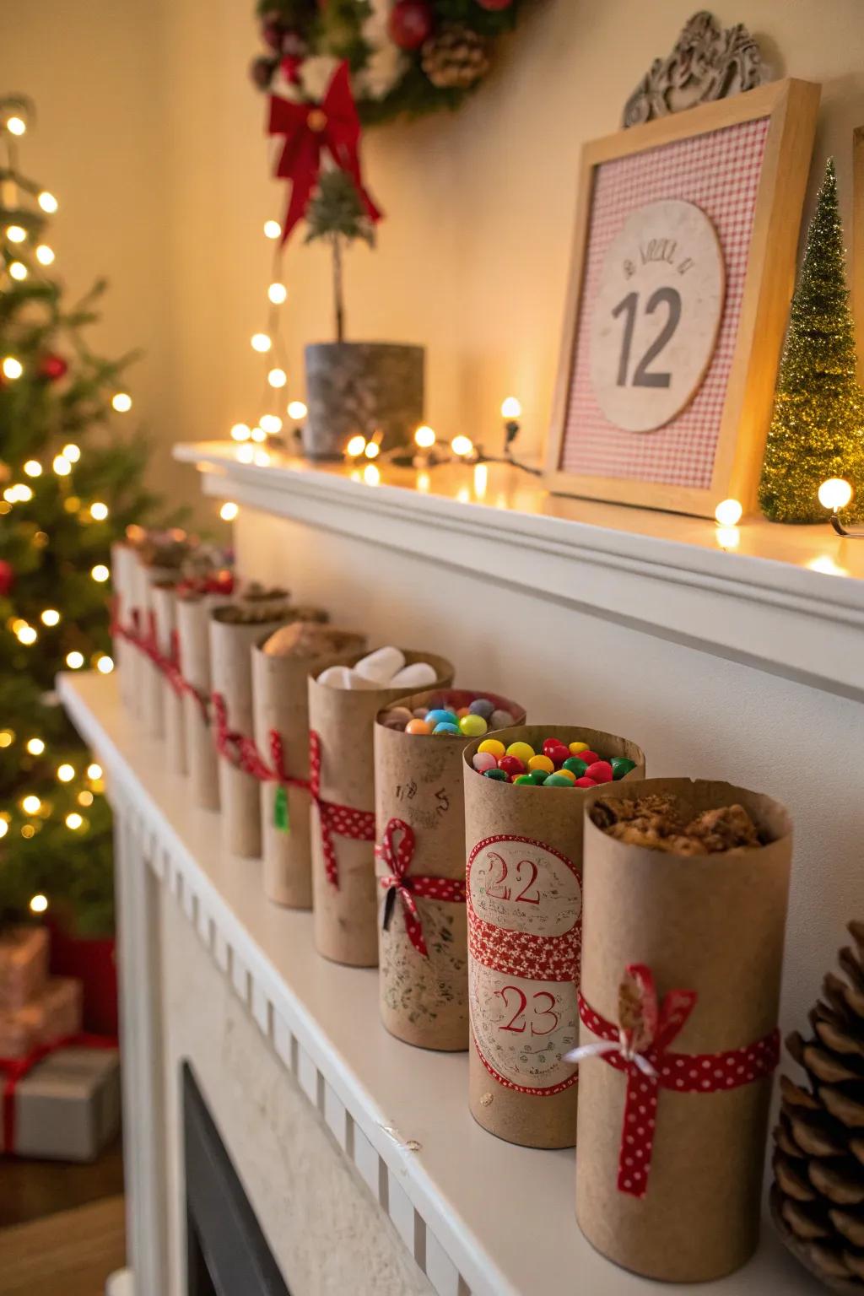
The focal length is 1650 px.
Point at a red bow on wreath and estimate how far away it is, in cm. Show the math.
Location: (315, 140)
Opposite edges: (283, 241), (339, 64)
Span in the image = √((339 − 283)² + (241 − 64)²) = 186 px
Physical span ≈ 11.9 cm
Depth = focal length × physical span ÷ span in the image = 1650 × 11.9 ÷ 186 = 105.6 cm
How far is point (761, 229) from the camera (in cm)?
69.7
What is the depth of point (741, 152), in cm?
70.8
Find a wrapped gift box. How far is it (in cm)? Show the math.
Location: (67, 1105)
Opposite edges: (26, 1155), (116, 1049)
Span in the image = √((116 − 26)² + (1155 − 1049)²) = 139 px
Physical span ≈ 14.2 cm
Depth = focal length × physical span ÷ span in the image = 1650 × 14.2 ÷ 139 = 168.6 cm
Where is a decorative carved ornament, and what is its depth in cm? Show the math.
Location: (697, 70)
Opposite edges: (624, 113), (753, 38)
Span in the image = √((753 − 624)² + (113 − 38)²) = 149 px
Physical span ≈ 6.6 cm
Depth = focal length × physical span ÷ span in the image = 1650 × 6.6 ÷ 149 = 73.1 cm
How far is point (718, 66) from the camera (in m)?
0.729
